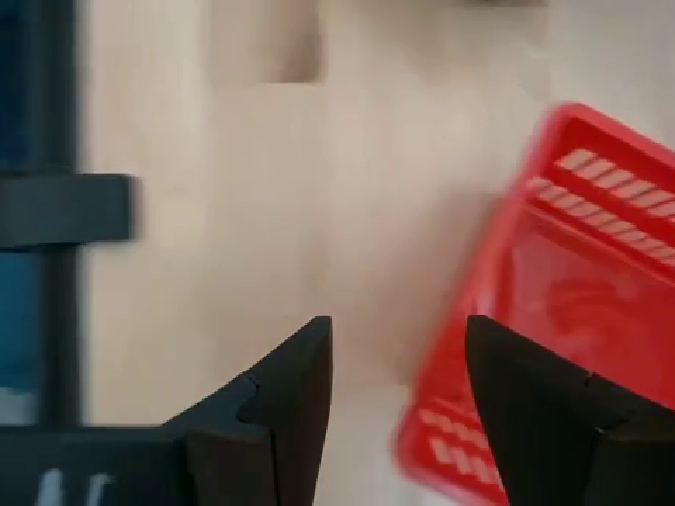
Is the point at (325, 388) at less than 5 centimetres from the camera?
No
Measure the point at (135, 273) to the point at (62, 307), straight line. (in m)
0.029 metres
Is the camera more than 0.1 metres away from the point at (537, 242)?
Yes
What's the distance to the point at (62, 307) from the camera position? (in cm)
17.4 centimetres
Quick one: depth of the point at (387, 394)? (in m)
0.175 metres
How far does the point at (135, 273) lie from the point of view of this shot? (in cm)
17.6 centimetres
